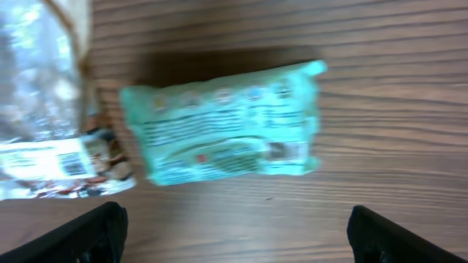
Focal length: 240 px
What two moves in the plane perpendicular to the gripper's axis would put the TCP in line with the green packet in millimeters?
left by 4, up by 8
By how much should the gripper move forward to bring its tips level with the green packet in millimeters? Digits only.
68
